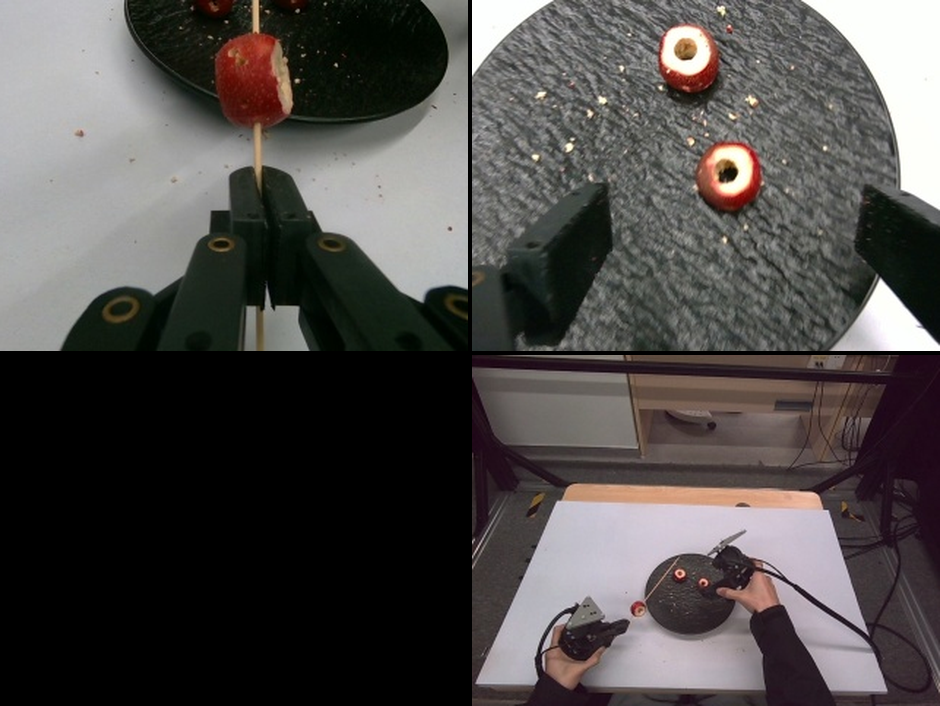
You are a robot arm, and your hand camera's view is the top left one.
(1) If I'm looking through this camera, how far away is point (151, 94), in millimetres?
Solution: About 181 millimetres.
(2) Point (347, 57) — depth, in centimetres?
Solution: About 21 centimetres.
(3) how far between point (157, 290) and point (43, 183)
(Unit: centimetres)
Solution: About 7 centimetres.
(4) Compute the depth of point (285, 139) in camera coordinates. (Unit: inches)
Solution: About 7 inches.
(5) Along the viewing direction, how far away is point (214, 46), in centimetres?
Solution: About 19 centimetres.
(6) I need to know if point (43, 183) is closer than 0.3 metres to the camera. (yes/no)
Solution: Yes.
